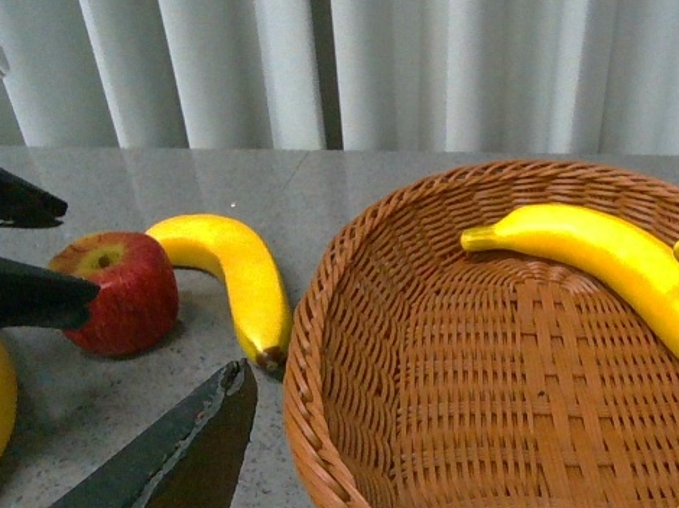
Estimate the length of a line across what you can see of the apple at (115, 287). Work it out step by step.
Actual span ≈ 7.5 cm
Edge pixels: (103, 232), (131, 353)
Span in the image = √((131 - 103)² + (353 - 232)²) = 124 px
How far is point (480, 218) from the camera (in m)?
0.410
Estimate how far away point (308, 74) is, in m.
0.596
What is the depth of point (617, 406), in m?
0.286
